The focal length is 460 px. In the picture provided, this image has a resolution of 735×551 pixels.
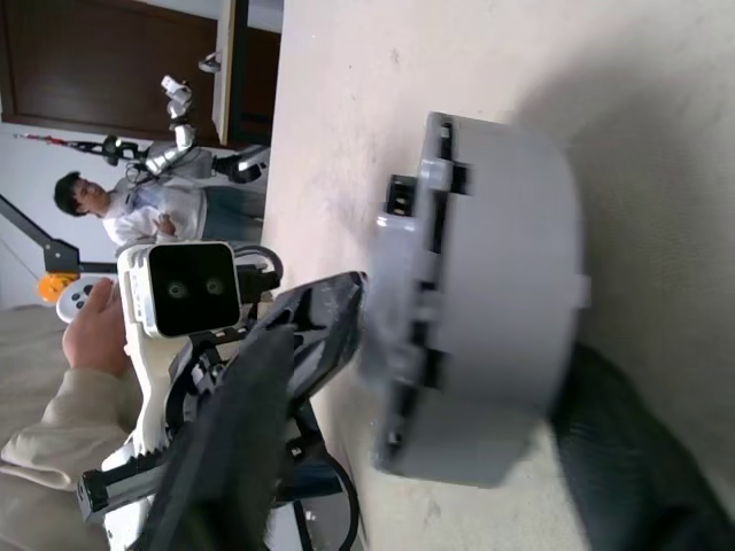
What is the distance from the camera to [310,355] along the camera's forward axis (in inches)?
4.88

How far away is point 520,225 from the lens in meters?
0.079

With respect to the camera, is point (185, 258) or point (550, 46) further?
point (185, 258)

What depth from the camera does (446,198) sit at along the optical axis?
0.081 m

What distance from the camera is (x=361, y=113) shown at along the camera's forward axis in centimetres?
27.7

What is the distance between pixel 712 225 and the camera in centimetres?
8.4

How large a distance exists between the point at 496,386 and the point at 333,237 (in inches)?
9.89

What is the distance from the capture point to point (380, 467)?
0.304 feet

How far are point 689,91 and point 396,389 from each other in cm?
8.2

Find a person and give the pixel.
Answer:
(109, 211)

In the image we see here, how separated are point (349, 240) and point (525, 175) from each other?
0.683 ft

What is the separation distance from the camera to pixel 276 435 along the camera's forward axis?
3.13 inches

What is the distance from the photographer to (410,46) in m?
0.216

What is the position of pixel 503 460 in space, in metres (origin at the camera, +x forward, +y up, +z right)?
(0.088, -0.037, 0.028)

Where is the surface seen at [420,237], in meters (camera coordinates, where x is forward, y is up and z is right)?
(0.080, 0.007, 0.010)

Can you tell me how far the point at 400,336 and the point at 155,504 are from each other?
0.046 metres

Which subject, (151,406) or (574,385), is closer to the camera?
(574,385)

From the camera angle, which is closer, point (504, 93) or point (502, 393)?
point (502, 393)
